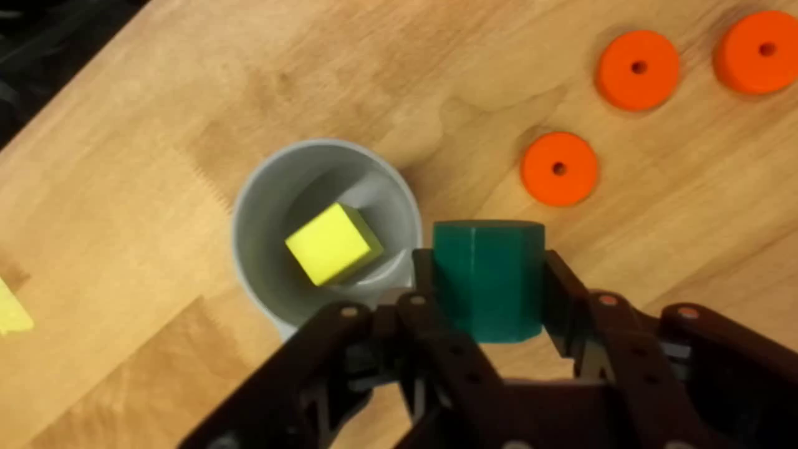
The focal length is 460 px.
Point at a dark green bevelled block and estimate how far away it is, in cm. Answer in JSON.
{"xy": [489, 251], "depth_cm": 14.7}
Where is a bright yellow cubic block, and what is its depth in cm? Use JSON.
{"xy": [333, 245], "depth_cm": 22.2}
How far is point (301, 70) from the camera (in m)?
0.25
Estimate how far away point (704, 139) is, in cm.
22.6
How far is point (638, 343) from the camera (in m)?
0.10
